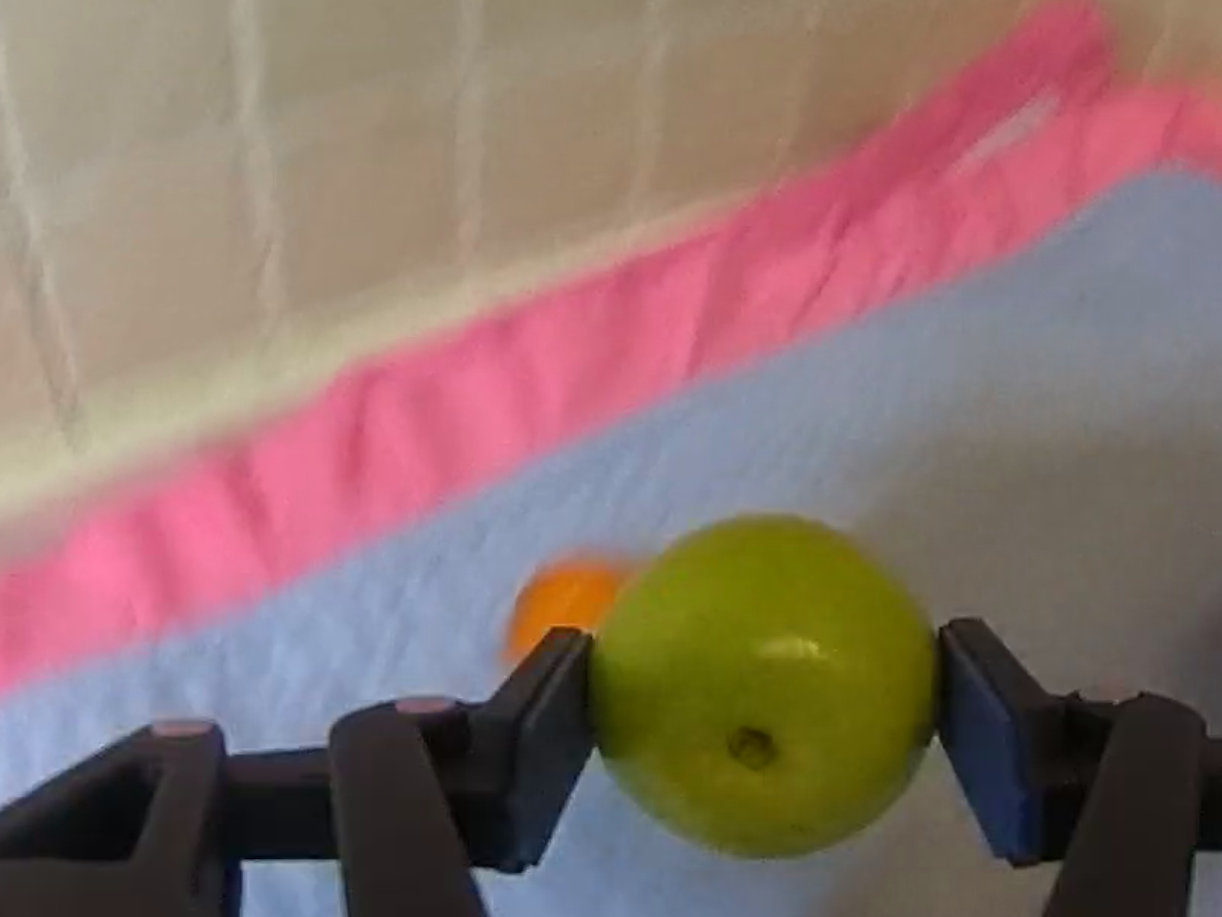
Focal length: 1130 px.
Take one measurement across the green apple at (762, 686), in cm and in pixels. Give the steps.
True size ≈ 4.7 cm
Edges: (762, 516), (762, 860)
Apparent size = 860 − 516 = 344 px
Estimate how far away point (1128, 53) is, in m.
0.57
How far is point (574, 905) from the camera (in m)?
0.26
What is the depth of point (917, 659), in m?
0.14
